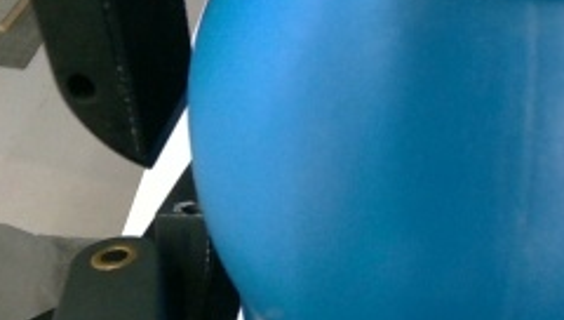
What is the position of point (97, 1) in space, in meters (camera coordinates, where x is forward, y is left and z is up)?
(0.054, 0.019, 0.016)

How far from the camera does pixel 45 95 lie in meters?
1.29

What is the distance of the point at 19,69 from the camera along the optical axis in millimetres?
1340

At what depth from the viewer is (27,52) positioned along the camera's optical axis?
1.37 m

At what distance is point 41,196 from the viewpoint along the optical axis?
113.6 centimetres

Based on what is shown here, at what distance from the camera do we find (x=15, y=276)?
41.4 cm

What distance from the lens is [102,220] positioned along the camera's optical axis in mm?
1104

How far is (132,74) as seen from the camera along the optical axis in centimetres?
6.0

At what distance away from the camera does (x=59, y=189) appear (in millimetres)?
1145

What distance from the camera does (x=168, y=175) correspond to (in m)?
0.37

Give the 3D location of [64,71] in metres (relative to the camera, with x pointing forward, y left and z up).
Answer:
(0.062, 0.025, 0.010)

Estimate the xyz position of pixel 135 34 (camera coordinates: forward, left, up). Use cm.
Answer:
(5.9, 1.6, 1.4)
